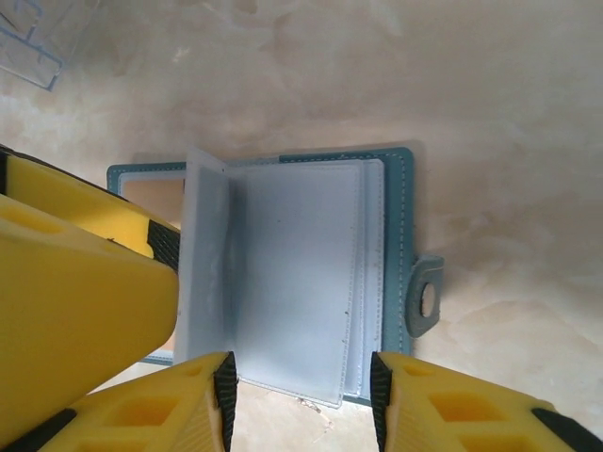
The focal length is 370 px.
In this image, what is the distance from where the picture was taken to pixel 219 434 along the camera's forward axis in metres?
0.08

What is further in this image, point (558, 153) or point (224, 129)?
point (224, 129)

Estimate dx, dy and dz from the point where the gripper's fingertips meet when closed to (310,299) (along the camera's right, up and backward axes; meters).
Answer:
(0.003, 0.007, -0.059)

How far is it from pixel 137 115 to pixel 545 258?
0.20 meters

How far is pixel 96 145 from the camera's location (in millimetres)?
219

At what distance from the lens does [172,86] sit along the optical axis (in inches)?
7.58

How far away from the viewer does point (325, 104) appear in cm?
15.9

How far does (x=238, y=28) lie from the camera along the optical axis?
0.17 meters

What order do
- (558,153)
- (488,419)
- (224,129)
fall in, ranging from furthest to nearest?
(224,129)
(558,153)
(488,419)

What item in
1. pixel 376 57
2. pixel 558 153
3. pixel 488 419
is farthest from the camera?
pixel 376 57

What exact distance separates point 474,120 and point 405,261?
5.8cm

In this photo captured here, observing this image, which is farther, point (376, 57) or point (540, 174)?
point (376, 57)

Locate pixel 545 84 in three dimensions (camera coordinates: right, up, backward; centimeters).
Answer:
(8.4, 5.0, -12.5)

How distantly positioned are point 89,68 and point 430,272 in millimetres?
221

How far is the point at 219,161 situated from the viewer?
0.18 meters

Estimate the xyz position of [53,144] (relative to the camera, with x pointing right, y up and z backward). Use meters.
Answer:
(-0.159, 0.055, -0.235)

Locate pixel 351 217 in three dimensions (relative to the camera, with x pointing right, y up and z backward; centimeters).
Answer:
(2.0, 0.5, -14.6)

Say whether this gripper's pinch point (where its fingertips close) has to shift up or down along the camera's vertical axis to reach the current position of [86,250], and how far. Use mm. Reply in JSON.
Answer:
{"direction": "up", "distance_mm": 32}

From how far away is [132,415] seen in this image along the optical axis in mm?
69

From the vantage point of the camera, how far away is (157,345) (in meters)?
0.07

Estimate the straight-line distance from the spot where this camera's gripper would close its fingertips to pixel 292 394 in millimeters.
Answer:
80

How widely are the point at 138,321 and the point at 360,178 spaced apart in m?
0.10

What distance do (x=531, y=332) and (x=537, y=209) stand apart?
0.04 m

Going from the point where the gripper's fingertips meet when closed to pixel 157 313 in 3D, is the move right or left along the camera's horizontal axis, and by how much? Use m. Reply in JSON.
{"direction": "left", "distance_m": 0.029}

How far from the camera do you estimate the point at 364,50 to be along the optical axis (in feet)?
0.49

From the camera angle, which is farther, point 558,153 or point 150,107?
point 150,107

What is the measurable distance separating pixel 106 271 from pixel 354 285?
10.0 centimetres
